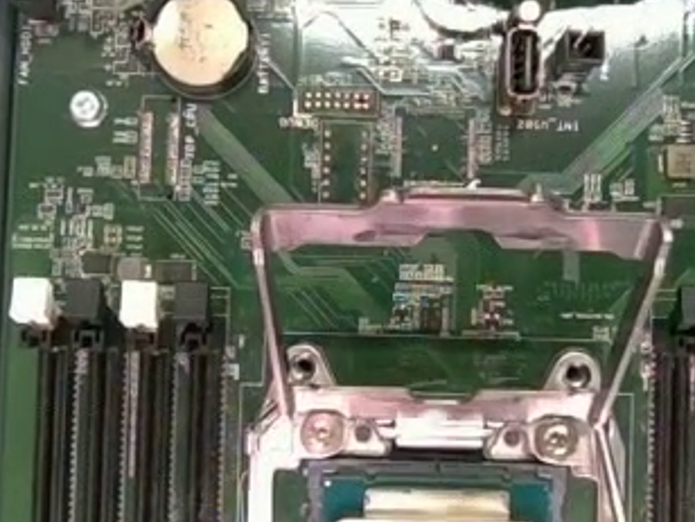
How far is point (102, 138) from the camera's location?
7.42 inches

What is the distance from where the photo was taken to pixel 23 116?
0.189m

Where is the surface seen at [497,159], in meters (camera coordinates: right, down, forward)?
(0.031, -0.021, 0.185)

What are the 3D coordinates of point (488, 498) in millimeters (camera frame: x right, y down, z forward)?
(28, 47, 176)

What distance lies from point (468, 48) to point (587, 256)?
5.0 cm

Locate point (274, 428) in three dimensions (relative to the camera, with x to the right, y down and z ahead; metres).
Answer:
(-0.015, 0.034, 0.182)

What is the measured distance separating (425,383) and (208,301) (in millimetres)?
47

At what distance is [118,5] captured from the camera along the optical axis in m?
0.190

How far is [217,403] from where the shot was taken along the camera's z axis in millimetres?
183

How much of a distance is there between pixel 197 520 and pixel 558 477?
0.240 ft

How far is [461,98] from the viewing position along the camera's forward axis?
0.185 meters

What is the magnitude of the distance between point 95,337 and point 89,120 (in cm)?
4.6

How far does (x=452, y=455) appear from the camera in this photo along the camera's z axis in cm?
17.9

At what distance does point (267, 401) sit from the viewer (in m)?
0.183

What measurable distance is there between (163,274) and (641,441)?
103 millimetres

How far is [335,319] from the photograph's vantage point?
18.5 cm

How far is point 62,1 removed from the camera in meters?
0.190

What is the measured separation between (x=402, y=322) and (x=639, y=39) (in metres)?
0.077
